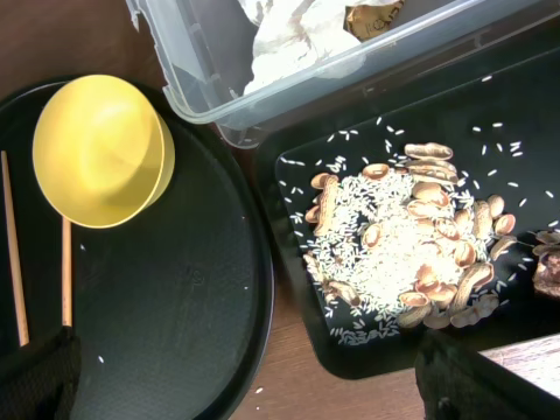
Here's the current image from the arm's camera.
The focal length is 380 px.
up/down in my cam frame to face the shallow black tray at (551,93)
up

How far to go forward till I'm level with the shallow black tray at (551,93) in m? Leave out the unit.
0.203

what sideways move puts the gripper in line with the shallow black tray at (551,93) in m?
right: 0.212

